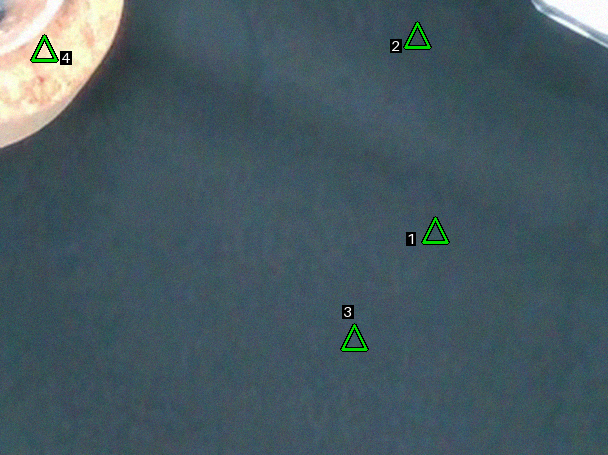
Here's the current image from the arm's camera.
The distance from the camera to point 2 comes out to 337 mm.
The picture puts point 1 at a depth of 326 mm.
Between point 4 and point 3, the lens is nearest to point 4.
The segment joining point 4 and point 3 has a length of 116 mm.
